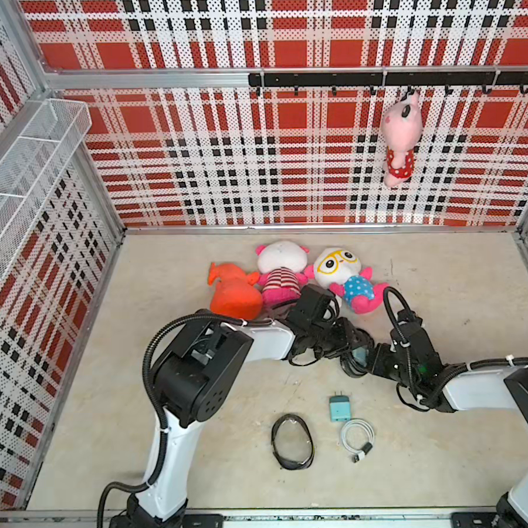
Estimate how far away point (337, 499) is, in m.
0.80
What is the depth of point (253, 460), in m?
0.83
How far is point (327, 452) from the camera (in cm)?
84.6
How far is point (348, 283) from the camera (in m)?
1.04
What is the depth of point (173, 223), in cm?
125.8
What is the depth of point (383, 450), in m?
0.85
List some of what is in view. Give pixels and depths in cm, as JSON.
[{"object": "white coiled cable", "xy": [359, 454], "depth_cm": 82.8}, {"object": "teal charger bottom", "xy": [340, 407], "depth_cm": 88.2}]
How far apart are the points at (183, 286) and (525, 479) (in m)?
0.85
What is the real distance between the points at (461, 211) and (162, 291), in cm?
86.5
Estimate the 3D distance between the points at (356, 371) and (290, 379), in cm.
14.7
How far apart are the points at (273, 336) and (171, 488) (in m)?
0.26
